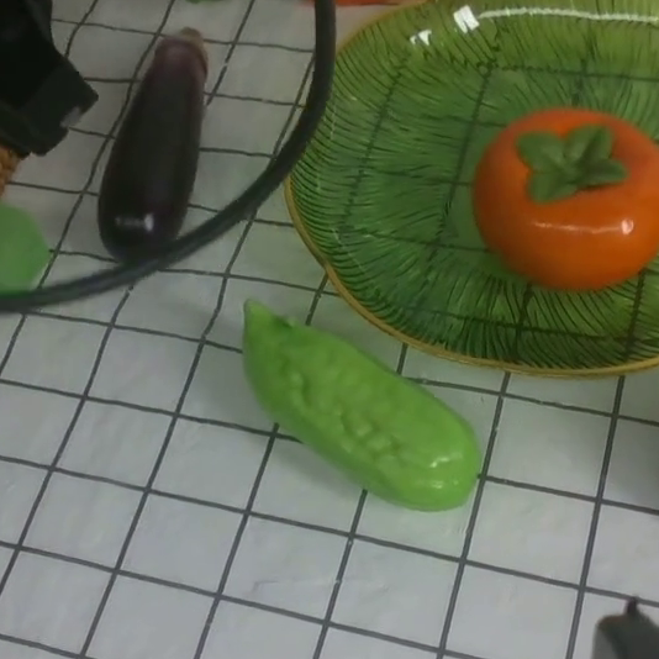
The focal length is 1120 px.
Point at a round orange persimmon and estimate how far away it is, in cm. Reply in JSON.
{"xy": [571, 189], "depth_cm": 47.7}
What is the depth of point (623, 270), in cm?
49.1
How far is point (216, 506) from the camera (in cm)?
49.4
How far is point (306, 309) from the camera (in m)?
0.539
